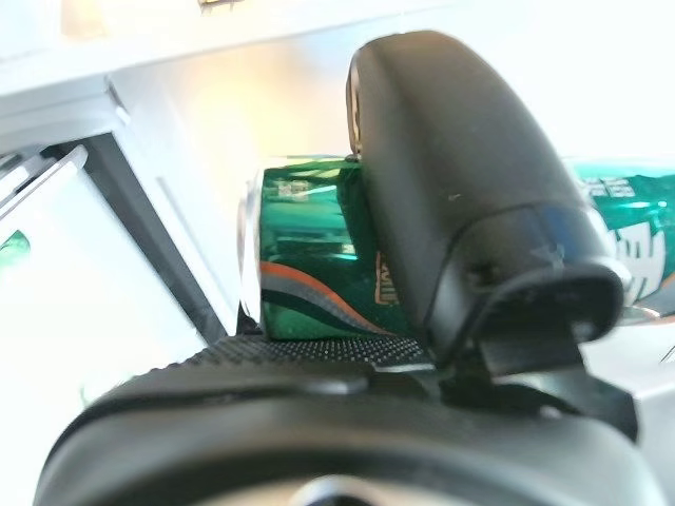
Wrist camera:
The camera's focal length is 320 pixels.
Q: Please tell me the depth of the spot at pixel column 306, row 271 as seen from the camera. Roughly is fine.
A: It's about 3 in away.
Q: Please tell me the depth of the spot at pixel column 50, row 225 as seen from the camera. Roughly is fine.
A: It's about 14 in away.
Q: Please tell me the depth of the can at column 317, row 269 as seen from the camera. Roughly is fine.
A: It's about 3 in away.
Q: Please tell me the depth of the spot at pixel column 616, row 215 as seen from the camera. Roughly is fine.
A: It's about 3 in away.
Q: Please tell me the depth of the spot at pixel column 170, row 121 as seen from the camera. Roughly is fine.
A: It's about 11 in away.
Q: Please tell me the depth of the spot at pixel column 360, row 244 as seen from the camera. Roughly is fine.
A: It's about 3 in away.
